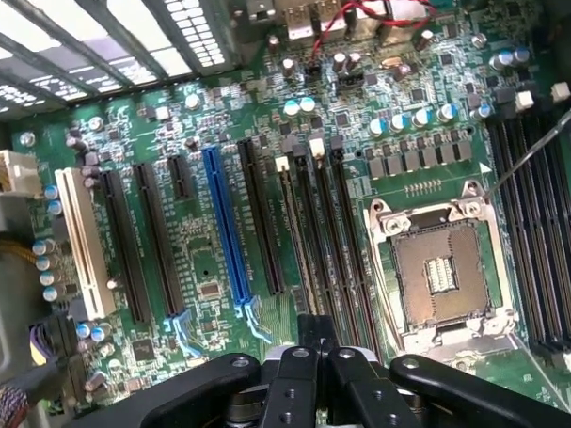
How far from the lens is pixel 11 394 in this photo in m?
0.148

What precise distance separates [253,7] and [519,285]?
21.6 centimetres

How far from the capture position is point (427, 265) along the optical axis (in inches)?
8.50

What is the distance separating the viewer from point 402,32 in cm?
20.3

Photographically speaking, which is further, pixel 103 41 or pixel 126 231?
pixel 126 231

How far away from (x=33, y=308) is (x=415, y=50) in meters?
0.268

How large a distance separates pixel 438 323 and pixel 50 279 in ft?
0.745

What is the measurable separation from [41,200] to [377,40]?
0.220 meters

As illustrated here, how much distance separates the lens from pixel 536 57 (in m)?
0.216

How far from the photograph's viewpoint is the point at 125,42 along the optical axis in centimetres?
16.4

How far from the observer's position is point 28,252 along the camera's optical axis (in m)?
0.214

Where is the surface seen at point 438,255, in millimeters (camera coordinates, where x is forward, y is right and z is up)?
(215, 90, -24)

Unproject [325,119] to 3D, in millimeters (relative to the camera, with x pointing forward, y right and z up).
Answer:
(218, 24, 55)

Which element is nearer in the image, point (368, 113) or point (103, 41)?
point (103, 41)

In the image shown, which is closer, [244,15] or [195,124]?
[244,15]

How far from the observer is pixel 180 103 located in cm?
21.9

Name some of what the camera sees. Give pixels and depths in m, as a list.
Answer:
- CPU socket (438, 273): 0.216 m

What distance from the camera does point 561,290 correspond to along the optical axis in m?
0.213
